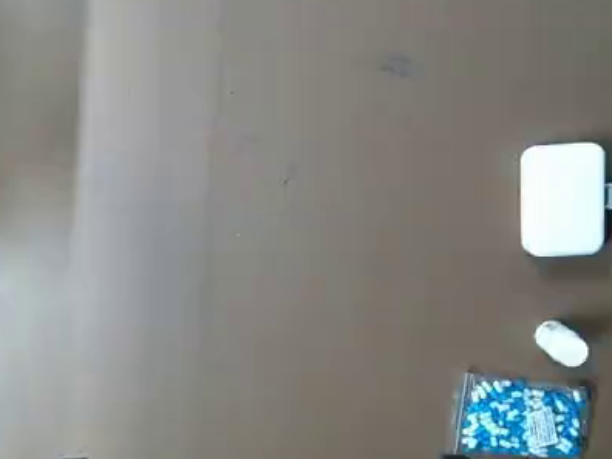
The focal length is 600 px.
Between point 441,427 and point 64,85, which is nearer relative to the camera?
point 64,85

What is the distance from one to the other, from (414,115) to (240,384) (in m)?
0.331

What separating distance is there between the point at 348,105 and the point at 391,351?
10.11 inches

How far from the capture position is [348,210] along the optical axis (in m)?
0.609

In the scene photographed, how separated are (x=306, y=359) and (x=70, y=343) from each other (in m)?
0.250

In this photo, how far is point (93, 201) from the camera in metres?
0.607

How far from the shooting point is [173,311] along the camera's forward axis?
62.1cm

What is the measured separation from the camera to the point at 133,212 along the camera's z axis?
0.608 metres

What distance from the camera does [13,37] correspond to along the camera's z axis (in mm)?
587

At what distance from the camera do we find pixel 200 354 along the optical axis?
0.627 meters

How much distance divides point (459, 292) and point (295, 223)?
0.605 feet

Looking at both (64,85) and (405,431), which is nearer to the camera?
(64,85)

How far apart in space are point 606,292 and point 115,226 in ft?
1.680

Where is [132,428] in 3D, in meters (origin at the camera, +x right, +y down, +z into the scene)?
(-0.188, 0.216, 0.636)

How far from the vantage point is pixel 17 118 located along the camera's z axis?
597 millimetres

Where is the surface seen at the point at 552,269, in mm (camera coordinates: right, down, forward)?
(254, 42, 616)

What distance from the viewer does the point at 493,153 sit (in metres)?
0.602

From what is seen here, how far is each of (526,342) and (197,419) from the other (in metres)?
0.360

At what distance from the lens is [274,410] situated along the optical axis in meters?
0.634

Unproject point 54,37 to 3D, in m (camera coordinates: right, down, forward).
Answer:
(-0.245, -0.187, 0.587)

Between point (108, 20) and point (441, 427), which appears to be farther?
point (441, 427)
